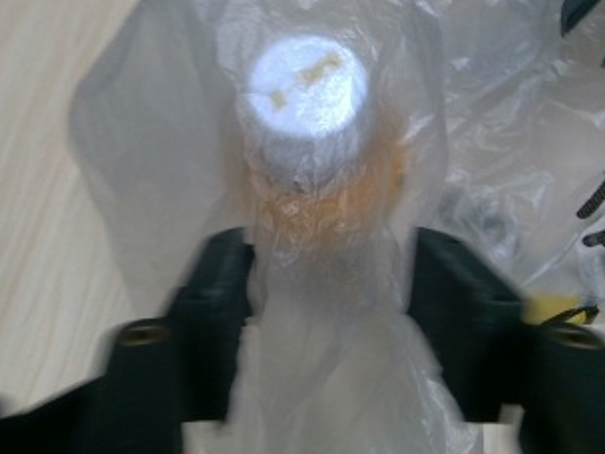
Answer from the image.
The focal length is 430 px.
**Question:** Is the breadth of the white cap @ (x=309, y=78) smaller than 0.61 in? Reply YES or NO.
**Answer:** NO

**Question:** How far from the camera would you say the white cap @ (x=309, y=78) is? (in inches)
**Answer:** 4.1 in

